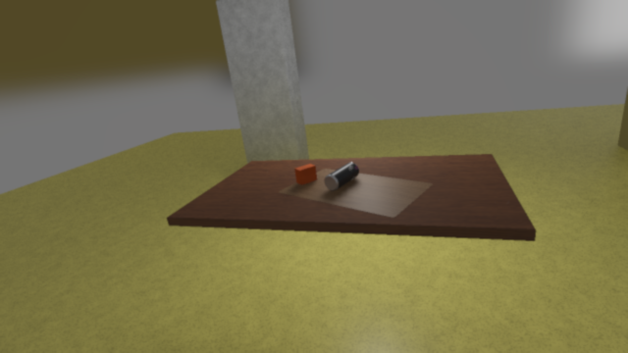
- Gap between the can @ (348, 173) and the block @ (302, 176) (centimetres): 8
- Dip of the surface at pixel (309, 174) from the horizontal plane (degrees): 89
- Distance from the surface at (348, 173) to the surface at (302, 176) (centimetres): 16
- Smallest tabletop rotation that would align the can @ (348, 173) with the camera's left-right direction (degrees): 53
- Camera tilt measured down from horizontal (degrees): 19
